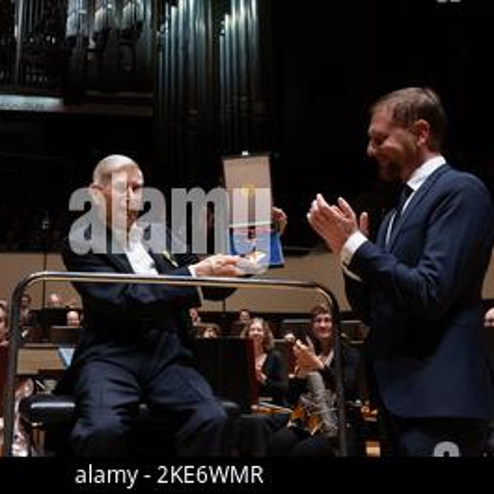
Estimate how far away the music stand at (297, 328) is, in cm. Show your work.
Opposite edges: (279, 329), (310, 328)
Actual size ≈ 31.9 cm
Apparent size = √((310 - 279)² + (329 - 328)²) = 31 px
Focal length ≈ 670 px
Distance = focal length · actual size / apparent size = 670 · 31.9 / 31 = 689.5 cm
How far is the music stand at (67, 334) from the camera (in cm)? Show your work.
Opposite edges: (49, 332), (81, 334)
Actual size ≈ 27.0 cm
Apparent size = √((81 - 49)² + (334 - 332)²) = 32 px
Distance = focal length · actual size / apparent size = 670 · 27.0 / 32 = 565.3 cm
